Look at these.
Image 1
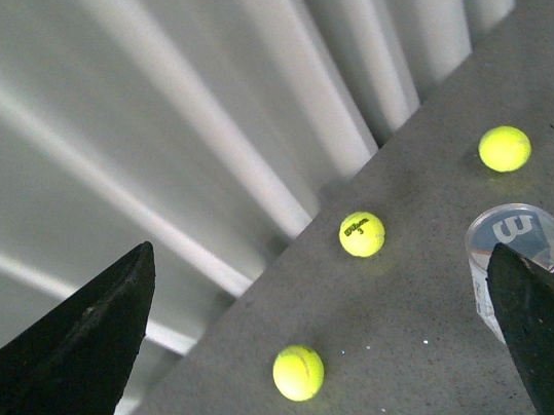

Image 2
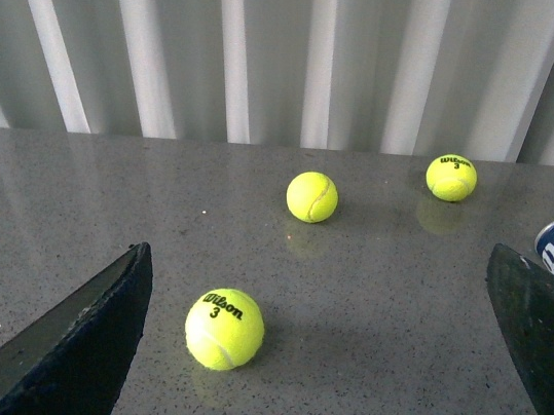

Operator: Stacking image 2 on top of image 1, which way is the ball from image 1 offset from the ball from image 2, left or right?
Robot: right
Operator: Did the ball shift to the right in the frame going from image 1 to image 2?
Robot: no
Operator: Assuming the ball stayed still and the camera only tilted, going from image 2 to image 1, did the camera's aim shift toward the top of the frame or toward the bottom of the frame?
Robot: toward the bottom of the frame
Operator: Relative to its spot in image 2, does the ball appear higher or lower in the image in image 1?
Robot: higher
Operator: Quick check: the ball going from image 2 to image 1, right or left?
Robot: right
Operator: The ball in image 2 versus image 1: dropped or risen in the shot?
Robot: dropped
